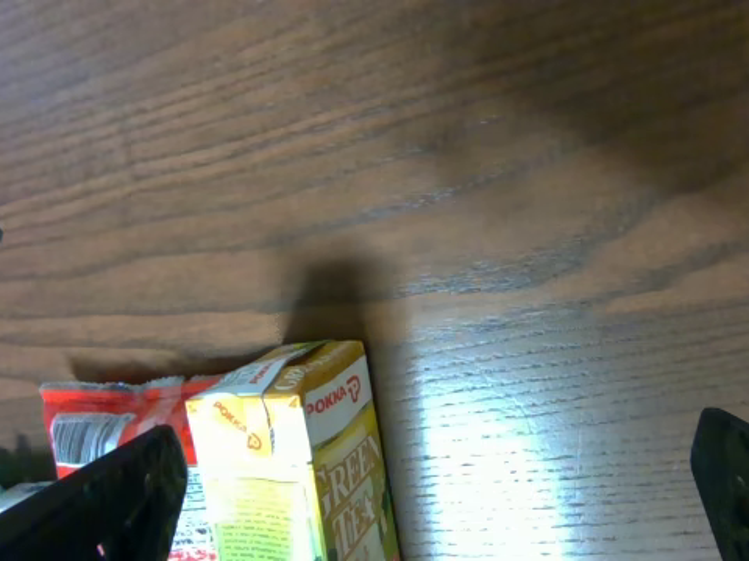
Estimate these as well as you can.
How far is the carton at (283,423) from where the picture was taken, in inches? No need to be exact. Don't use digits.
Six inches.
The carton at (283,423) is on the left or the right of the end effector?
Left.
